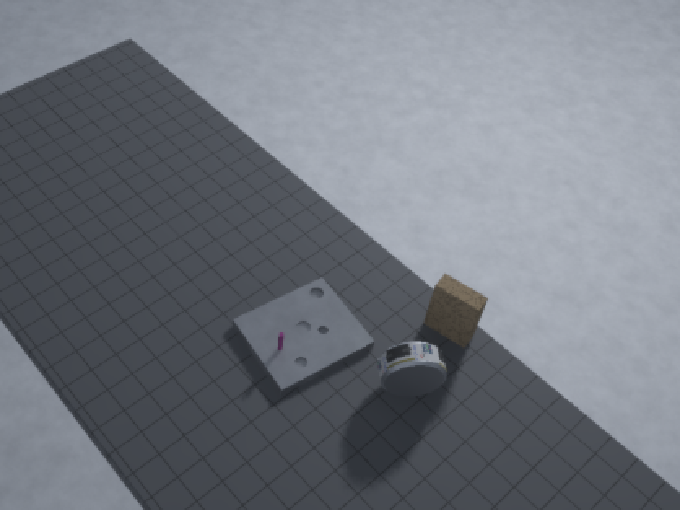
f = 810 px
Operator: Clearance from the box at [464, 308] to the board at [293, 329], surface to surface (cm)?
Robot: 8.6
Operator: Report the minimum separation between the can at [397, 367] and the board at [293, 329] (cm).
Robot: 4.2
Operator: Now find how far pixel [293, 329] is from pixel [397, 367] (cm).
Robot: 16.7
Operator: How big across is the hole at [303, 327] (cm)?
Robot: 2.0
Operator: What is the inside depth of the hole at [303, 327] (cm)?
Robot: 0.4
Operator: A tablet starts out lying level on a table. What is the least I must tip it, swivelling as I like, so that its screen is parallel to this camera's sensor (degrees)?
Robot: 40
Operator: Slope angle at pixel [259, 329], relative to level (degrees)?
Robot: 0
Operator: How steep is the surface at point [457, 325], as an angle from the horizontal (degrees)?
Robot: 90
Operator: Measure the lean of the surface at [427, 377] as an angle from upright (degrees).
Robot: 0
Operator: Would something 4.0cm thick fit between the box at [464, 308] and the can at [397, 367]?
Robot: Yes.
